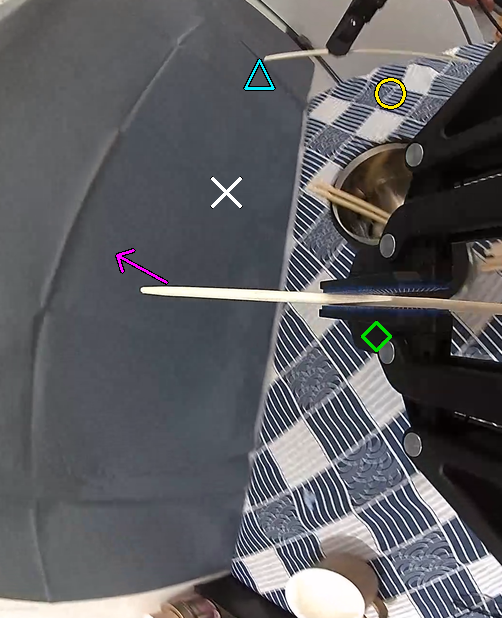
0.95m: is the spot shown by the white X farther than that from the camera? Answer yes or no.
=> no
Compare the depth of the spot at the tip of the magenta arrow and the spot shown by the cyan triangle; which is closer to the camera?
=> the spot at the tip of the magenta arrow
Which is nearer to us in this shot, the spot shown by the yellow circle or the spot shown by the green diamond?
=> the spot shown by the green diamond
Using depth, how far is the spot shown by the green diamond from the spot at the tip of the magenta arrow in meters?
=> 0.263m
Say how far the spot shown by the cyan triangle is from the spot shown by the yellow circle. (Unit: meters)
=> 0.256m
